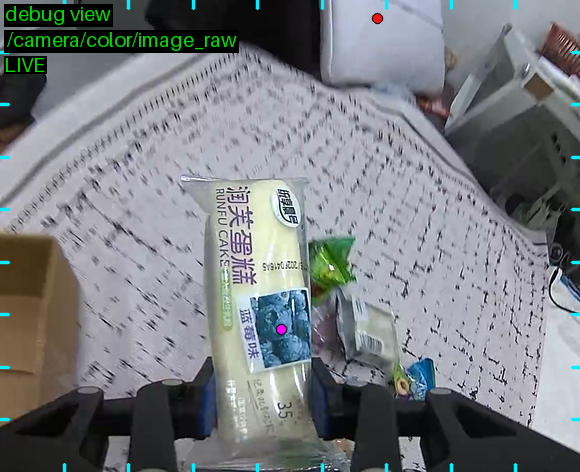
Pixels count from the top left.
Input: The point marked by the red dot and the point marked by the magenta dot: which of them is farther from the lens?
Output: the point marked by the red dot
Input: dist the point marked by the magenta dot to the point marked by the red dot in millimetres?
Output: around 596mm
